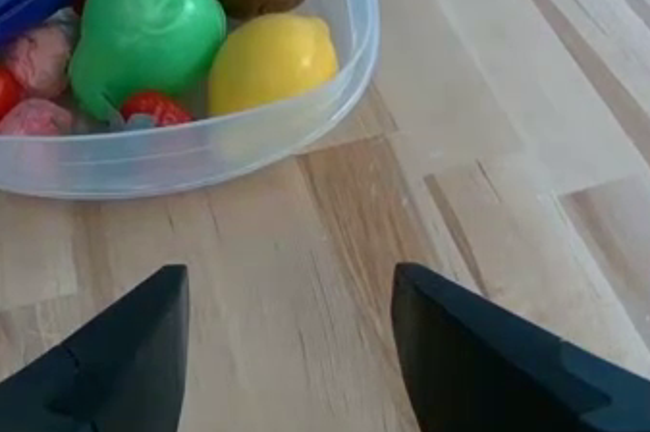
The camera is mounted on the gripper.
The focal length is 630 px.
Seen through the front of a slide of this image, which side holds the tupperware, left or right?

left

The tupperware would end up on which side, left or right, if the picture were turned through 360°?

left

